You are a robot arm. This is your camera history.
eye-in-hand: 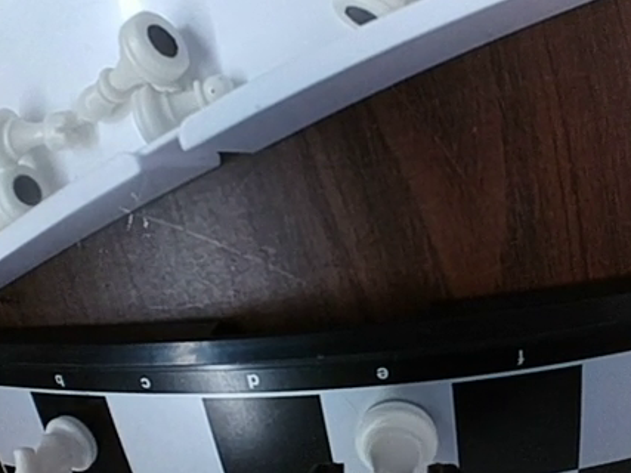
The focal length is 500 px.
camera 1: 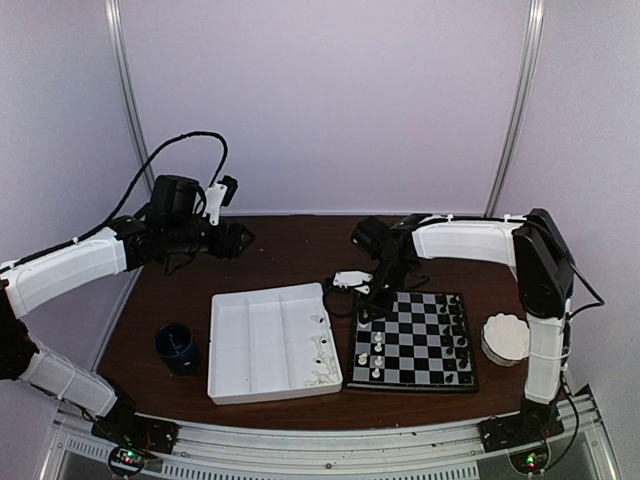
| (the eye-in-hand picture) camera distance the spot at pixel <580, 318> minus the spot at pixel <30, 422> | -37 millimetres |
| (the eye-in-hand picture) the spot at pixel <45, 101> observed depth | 132 millimetres |
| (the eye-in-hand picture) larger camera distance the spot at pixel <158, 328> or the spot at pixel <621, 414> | The spot at pixel <158, 328> |
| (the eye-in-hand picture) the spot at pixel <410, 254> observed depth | 123 millimetres |
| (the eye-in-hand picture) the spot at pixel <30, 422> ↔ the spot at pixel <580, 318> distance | 164 millimetres |
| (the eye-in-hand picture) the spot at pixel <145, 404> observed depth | 128 millimetres |
